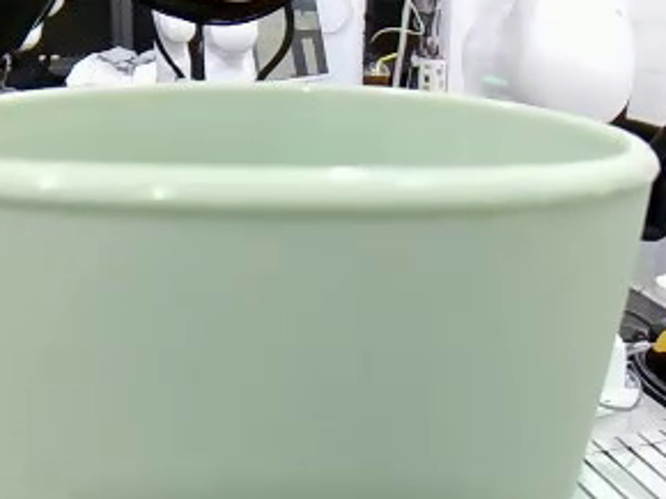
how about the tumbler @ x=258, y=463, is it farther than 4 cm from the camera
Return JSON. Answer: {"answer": true}
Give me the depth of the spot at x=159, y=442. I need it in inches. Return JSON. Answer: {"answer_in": 2.3}
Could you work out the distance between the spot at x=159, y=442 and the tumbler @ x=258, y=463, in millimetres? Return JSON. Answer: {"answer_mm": 8}
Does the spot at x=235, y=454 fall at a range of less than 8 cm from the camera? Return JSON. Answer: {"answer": true}
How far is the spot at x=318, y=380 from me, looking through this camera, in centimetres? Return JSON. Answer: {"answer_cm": 5.8}
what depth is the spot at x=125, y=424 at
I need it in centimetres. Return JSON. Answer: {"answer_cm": 5.9}
